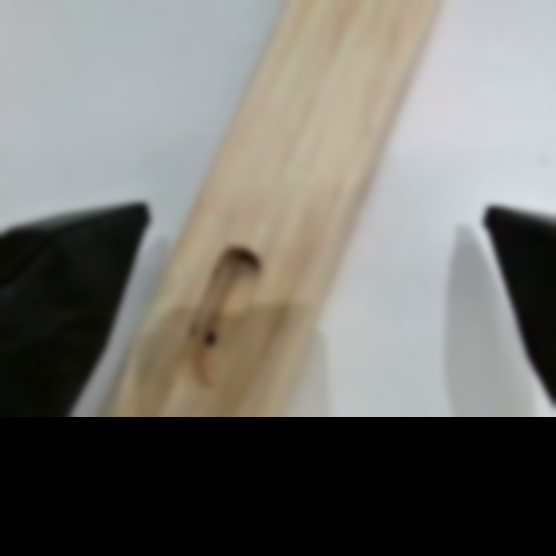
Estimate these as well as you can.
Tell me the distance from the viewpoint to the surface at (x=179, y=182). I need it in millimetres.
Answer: 125
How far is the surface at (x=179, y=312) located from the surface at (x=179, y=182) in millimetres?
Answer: 45
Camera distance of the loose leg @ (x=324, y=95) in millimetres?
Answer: 100
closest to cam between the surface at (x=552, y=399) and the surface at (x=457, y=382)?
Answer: surface at (x=552, y=399)
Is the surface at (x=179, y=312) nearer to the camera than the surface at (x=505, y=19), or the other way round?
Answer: surface at (x=179, y=312)
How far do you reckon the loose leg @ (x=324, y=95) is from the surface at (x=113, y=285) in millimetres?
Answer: 66
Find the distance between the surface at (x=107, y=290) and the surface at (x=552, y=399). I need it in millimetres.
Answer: 88
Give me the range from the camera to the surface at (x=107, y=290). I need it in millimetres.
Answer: 81
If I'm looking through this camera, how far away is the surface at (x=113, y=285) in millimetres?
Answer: 82
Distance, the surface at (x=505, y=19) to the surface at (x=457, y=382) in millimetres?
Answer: 108
